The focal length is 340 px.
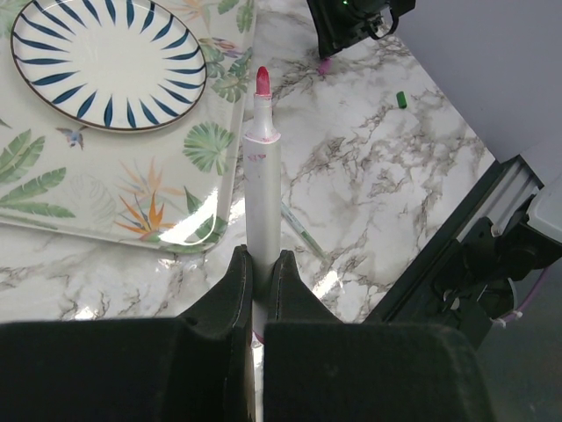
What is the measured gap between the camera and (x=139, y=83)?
404mm

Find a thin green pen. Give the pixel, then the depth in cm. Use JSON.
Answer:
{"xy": [303, 230], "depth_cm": 44.4}

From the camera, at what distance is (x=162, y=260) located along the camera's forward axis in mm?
364

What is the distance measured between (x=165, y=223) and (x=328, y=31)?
344 mm

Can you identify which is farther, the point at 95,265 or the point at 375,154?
the point at 375,154

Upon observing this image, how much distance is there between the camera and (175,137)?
0.411 meters

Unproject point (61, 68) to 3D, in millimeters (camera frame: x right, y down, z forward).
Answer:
(-243, -161, 373)

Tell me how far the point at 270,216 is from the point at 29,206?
0.322 meters

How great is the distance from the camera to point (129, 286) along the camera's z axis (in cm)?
34.4

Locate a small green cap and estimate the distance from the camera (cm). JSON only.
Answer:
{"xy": [400, 98], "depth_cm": 61.7}

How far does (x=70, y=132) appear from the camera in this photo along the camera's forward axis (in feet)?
1.194

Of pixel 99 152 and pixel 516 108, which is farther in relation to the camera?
pixel 516 108

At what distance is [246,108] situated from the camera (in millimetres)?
475

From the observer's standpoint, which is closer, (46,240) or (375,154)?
(46,240)

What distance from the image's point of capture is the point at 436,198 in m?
0.571

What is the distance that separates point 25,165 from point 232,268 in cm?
33.3

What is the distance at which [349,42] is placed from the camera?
0.486 meters

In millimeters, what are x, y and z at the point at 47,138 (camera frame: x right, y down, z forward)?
(-245, -80, 353)

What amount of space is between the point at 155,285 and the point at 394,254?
0.325 meters

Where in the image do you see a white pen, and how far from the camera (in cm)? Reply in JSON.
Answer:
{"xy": [262, 167], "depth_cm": 10.5}
